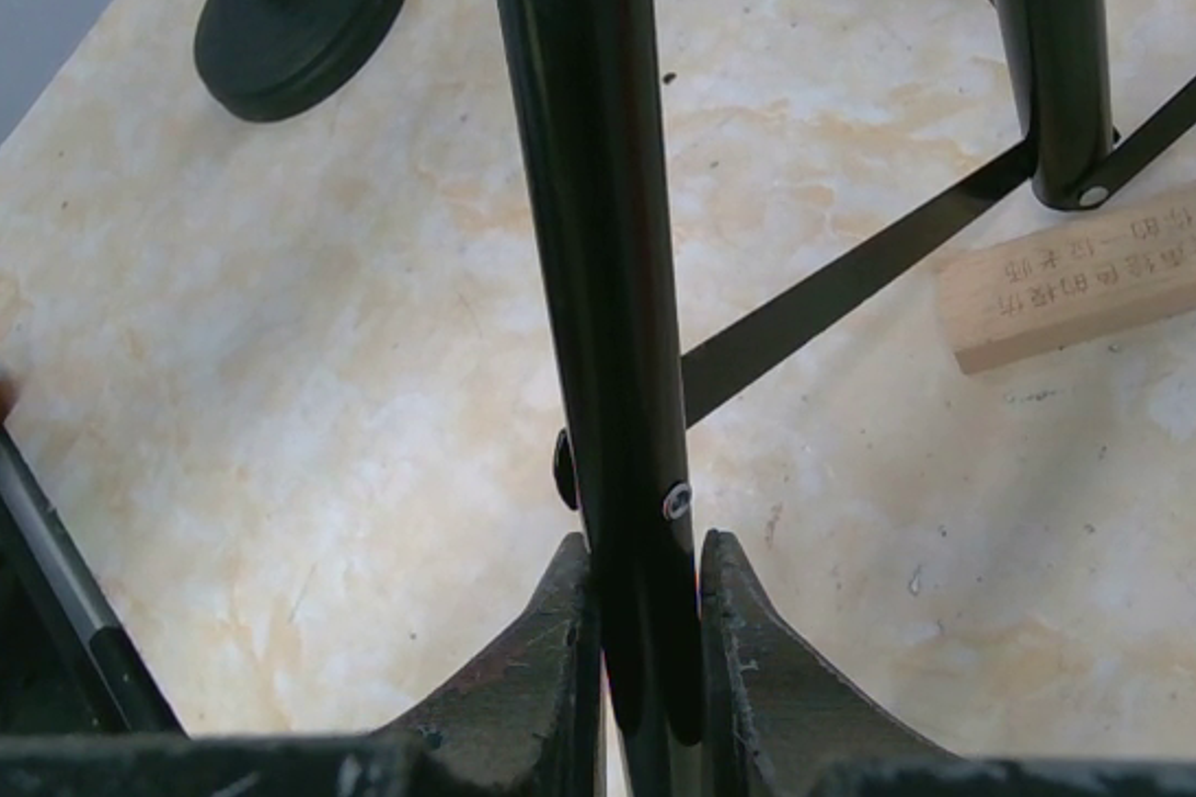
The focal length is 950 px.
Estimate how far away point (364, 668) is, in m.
0.28
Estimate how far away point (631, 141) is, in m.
0.08
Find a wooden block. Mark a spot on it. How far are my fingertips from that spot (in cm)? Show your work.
Where the fingertips would meet: pixel (665, 553), depth ≈ 14.9 cm
Wooden block: pixel (1137, 263), depth ≈ 21.0 cm
Forward = object depth − fingertip depth = 21.0 − 14.9 = 6.1 cm
Right of the fingertips ≈ 10.3 cm
Down from the fingertips ≈ -5.6 cm
Straight-line distance = √(forward² + right² + down²) = √(6.1² + 10.3² + (-5.6)²) = 13.2 cm
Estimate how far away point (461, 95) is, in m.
0.35
